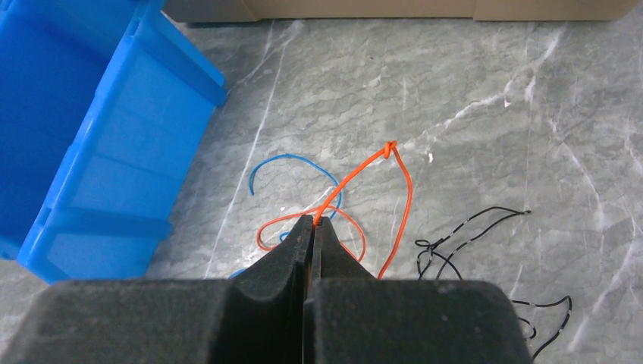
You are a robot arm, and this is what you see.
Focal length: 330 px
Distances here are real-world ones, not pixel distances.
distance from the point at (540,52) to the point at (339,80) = 163 millimetres
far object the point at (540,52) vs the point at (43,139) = The point at (43,139)
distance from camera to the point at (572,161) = 234 millimetres
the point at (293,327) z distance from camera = 58 millimetres
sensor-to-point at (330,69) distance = 303 millimetres
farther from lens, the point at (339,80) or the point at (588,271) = The point at (339,80)
